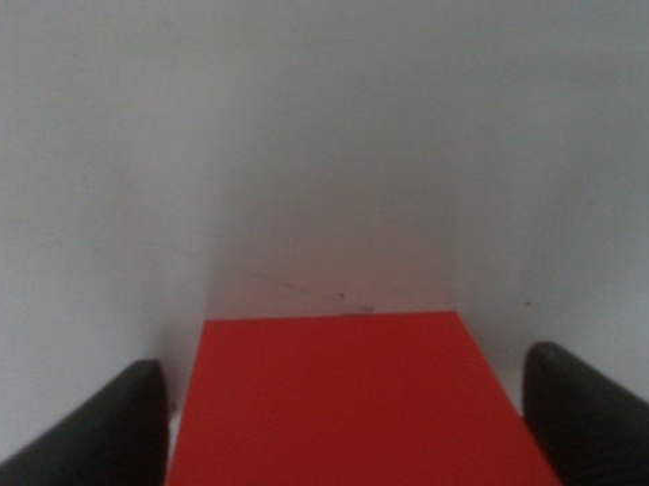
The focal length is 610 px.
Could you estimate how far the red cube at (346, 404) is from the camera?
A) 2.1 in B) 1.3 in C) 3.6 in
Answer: C
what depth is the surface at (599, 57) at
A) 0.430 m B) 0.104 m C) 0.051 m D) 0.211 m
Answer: B
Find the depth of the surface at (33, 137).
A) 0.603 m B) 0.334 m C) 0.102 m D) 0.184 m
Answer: C
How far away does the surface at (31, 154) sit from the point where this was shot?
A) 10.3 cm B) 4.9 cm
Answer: A
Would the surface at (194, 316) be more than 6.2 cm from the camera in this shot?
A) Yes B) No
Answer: A
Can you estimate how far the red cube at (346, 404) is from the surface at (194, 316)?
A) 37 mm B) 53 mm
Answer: A
